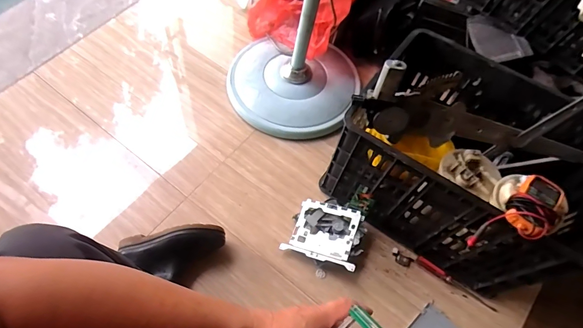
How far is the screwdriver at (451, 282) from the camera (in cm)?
81.9
